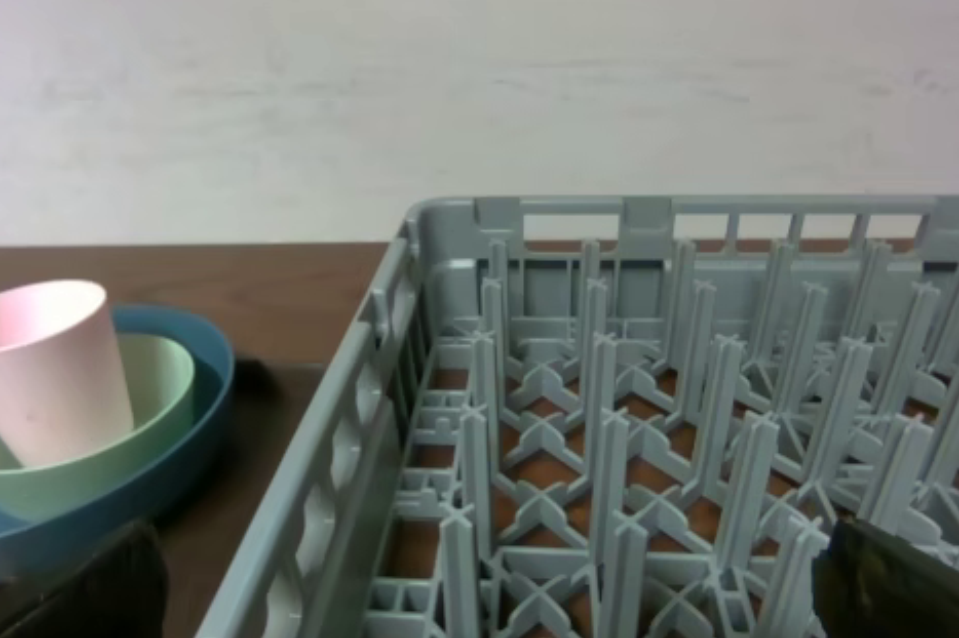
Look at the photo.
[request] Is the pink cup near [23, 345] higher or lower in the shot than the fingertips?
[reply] higher
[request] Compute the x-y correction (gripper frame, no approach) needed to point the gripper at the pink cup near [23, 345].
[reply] left 20.2 centimetres / down 5.4 centimetres
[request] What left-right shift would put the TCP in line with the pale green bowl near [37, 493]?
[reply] left 19.6 centimetres
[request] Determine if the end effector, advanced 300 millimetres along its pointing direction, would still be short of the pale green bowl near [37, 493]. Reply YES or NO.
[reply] NO
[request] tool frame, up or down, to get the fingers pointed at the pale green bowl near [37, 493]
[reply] down
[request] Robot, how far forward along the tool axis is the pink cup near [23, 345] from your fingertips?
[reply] 18.9 centimetres
